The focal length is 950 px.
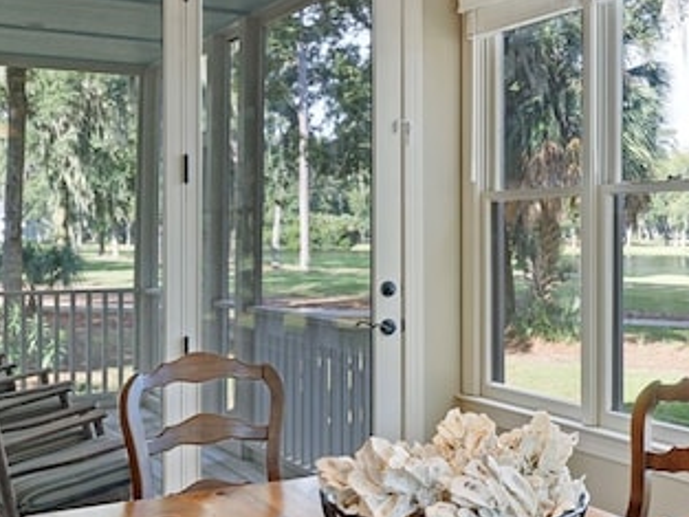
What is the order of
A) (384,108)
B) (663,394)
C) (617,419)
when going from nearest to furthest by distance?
(663,394) < (617,419) < (384,108)

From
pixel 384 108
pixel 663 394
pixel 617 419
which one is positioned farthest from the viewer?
pixel 384 108

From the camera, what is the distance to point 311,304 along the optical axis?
3713 mm

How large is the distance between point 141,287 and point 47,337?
0.35 m

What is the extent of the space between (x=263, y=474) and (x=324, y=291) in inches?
29.2

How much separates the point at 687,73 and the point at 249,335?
1.82 metres

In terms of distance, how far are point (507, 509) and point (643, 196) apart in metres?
2.13

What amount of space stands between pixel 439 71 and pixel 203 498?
7.71 feet

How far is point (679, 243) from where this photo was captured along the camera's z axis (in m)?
2.93

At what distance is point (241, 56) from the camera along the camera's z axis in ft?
11.7

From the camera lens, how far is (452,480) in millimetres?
1200

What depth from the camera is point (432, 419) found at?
153 inches

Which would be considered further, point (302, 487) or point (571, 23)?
point (571, 23)

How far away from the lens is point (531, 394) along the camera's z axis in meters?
3.62

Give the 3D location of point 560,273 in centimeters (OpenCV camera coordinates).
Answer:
(81, 6, 348)

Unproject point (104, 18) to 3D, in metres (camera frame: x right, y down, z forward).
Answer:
(-0.81, -0.82, 3.36)

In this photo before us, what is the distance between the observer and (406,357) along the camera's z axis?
12.6 ft

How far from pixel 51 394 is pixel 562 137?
202 centimetres

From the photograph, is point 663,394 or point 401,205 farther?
point 401,205

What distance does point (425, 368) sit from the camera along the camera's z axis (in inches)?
153

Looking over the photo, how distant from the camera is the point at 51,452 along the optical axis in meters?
3.31

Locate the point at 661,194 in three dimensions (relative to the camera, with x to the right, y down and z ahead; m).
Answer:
(1.04, -0.21, 3.01)
